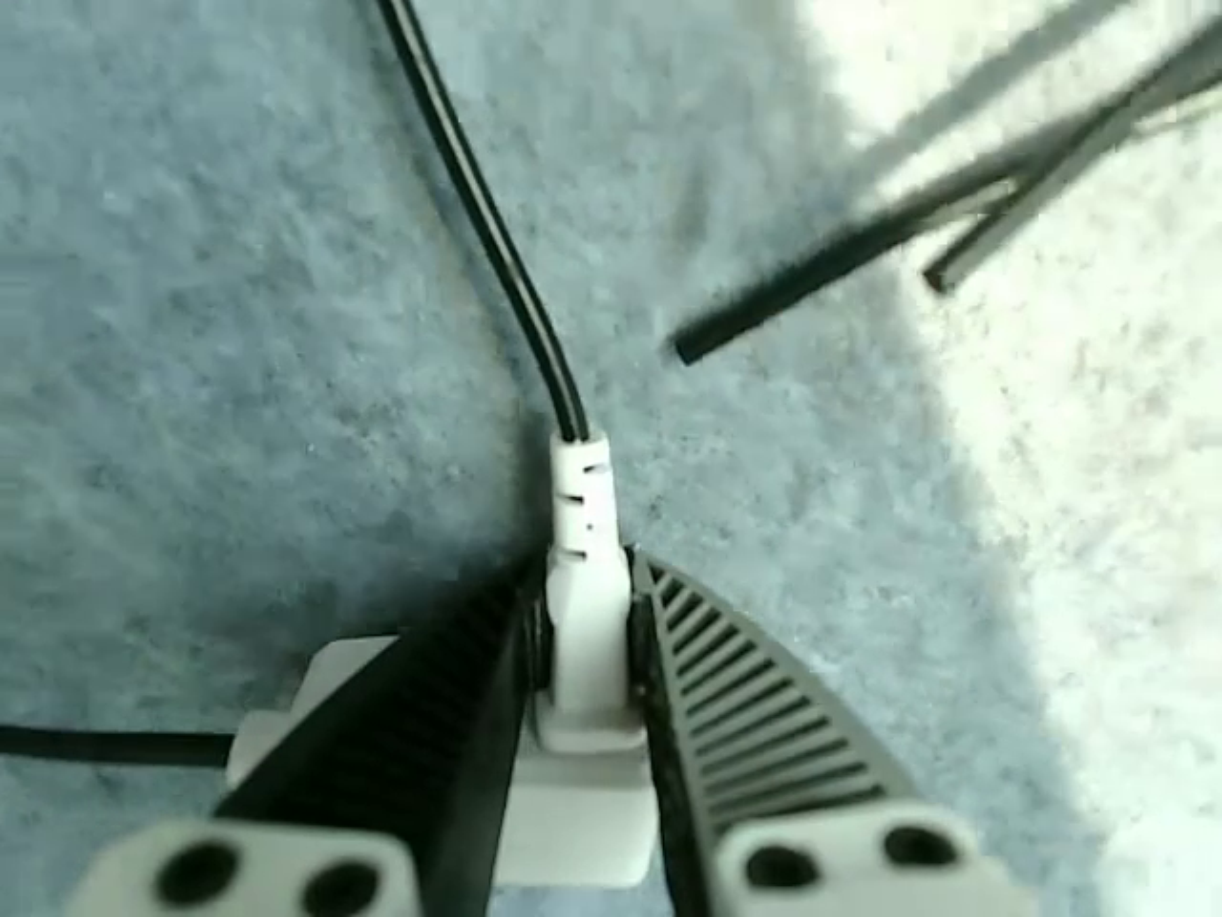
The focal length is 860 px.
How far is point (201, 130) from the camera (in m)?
0.105
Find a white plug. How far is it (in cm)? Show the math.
Location: (587, 715)
Edge pixels: (544, 596), (628, 589)
Size in the image = √((628 - 544)² + (596 - 589)²) = 84 px
Physical size ≈ 1.2 cm
Distance from the camera = focal length × physical size / size in the image = 860 × 1.2 / 84 = 12.3 cm
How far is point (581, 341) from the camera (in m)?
0.120
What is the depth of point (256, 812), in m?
0.079
